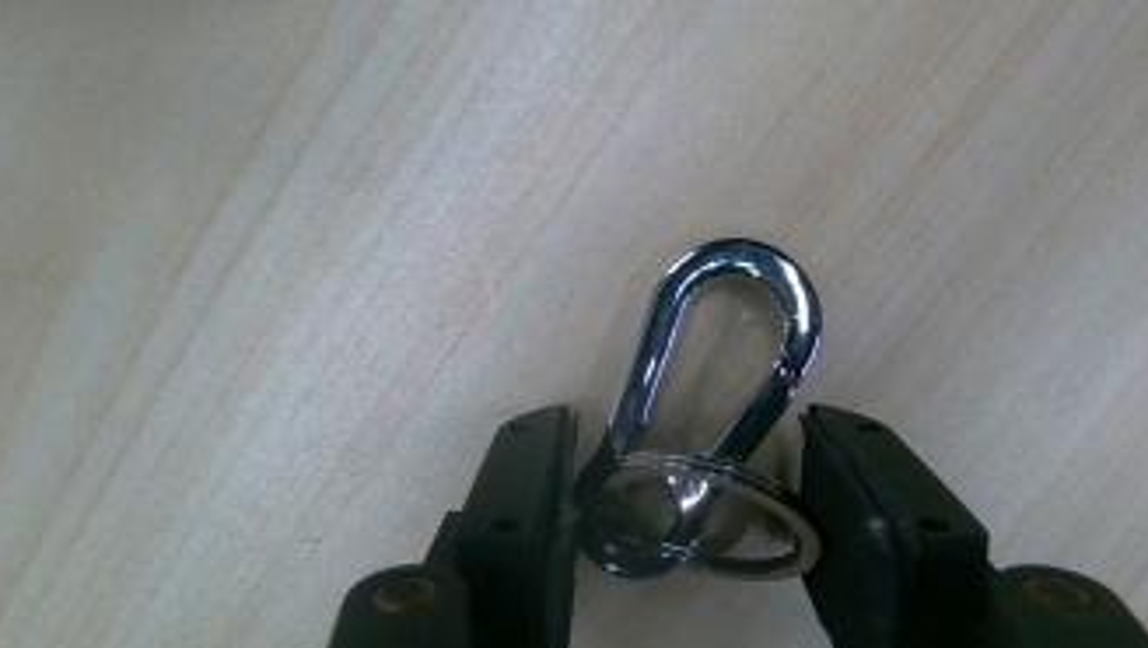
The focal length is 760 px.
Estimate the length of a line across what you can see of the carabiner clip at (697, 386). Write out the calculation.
Physical size ≈ 4.4 cm
Edge pixels: (695, 566), (700, 248)
Size in the image = sqrt((700 - 695)^2 + (566 - 248)^2) = 318 px
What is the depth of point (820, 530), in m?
0.087
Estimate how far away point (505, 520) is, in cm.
7.2
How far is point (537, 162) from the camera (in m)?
0.105
